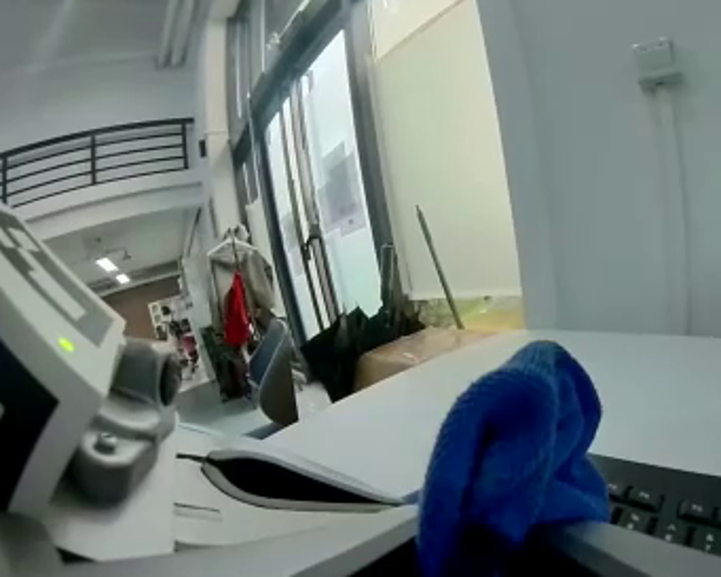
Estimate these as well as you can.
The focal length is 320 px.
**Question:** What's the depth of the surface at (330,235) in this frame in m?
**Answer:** approx. 2.22 m

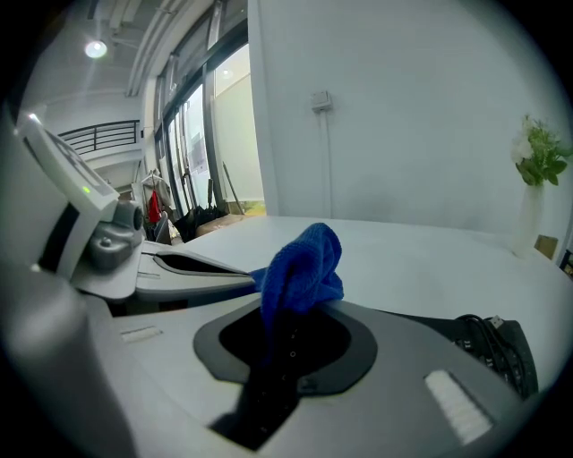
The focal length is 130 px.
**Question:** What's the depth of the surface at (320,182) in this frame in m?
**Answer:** approx. 0.60 m

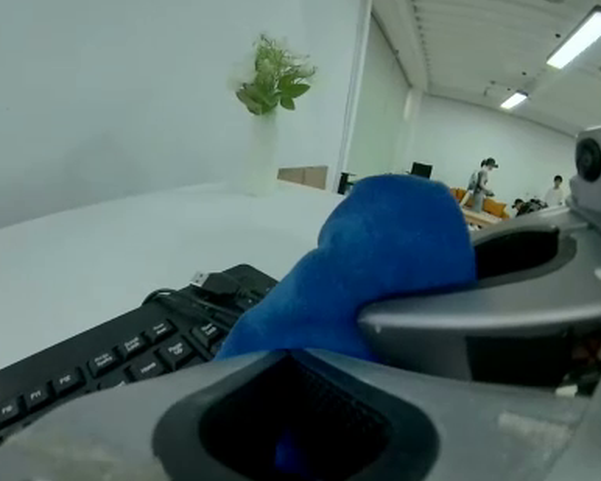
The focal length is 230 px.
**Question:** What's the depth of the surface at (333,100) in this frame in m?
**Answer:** approx. 1.36 m

